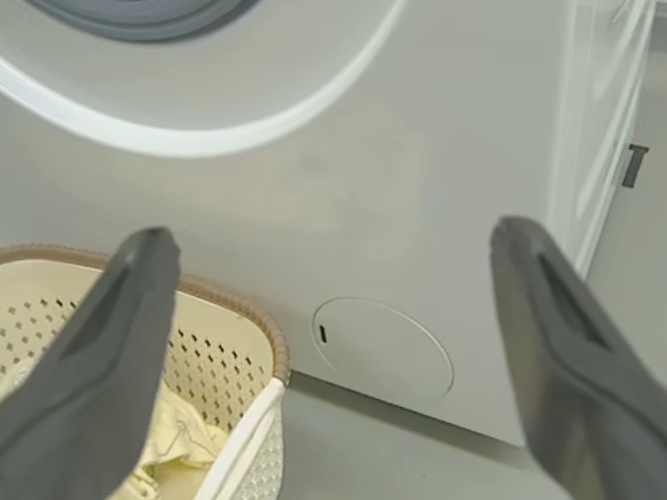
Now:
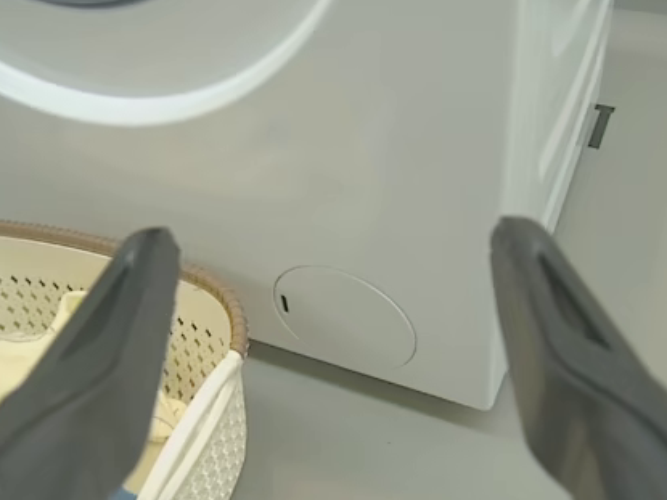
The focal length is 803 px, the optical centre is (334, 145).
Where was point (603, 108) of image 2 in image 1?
[637, 148]
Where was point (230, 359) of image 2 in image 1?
[272, 388]
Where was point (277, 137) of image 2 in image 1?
[323, 171]
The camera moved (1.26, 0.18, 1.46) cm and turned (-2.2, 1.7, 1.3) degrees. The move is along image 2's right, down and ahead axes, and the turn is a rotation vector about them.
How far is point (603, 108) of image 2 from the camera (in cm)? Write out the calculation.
Same point in image 1: (637, 148)
Lens distortion: small
Corrected for the turn = (637, 148) rotated by (2.2, -1.7, -1.3) degrees = (610, 111)
Parallax in x = 610 - 603 = 7 px, too small to triangulate
Depth: about 86.0 cm
